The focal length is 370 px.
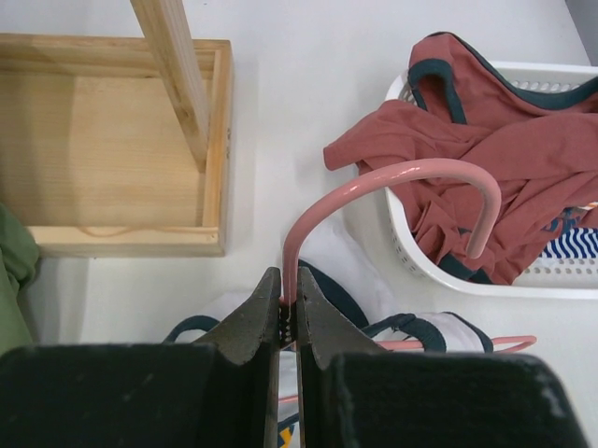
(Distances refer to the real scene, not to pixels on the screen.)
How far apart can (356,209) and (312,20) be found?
0.28 m

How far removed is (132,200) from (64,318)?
13.3cm

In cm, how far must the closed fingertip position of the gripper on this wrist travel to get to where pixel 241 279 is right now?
23.4

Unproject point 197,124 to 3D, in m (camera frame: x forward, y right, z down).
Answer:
(0.316, -0.088, -0.089)

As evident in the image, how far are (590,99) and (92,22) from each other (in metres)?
0.60

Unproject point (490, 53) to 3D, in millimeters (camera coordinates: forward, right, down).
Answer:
(495, 262, -238)

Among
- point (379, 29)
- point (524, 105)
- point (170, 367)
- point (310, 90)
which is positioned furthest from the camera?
point (379, 29)

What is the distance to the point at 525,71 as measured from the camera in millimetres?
377

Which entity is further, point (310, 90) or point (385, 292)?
point (310, 90)

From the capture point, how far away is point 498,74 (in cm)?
36.2

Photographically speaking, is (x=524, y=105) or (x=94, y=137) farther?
(x=94, y=137)

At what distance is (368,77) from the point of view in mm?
467

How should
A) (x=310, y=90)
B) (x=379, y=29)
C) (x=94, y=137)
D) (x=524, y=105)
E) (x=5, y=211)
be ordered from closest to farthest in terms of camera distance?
1. (x=5, y=211)
2. (x=524, y=105)
3. (x=94, y=137)
4. (x=310, y=90)
5. (x=379, y=29)

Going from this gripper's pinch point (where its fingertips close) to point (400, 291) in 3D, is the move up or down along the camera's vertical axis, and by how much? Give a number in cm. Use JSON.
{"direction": "down", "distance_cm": 4.7}

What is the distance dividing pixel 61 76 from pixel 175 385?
51.9cm

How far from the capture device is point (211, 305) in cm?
32.0

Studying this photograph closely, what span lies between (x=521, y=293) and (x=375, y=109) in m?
0.27

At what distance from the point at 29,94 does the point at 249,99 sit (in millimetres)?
254

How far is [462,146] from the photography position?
1.195 feet

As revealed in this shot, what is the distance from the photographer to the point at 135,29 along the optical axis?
1.535 ft

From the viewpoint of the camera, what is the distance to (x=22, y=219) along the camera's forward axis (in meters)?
0.37

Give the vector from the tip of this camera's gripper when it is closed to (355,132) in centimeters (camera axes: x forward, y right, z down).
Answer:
(18.6, 5.5, -10.7)

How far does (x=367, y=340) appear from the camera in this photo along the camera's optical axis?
0.08m

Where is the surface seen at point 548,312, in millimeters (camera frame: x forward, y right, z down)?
(383, 264, 90)

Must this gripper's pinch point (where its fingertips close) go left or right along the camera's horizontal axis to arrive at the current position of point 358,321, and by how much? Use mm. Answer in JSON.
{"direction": "right", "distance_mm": 58}

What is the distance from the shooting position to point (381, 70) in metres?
0.47

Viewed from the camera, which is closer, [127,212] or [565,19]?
[127,212]
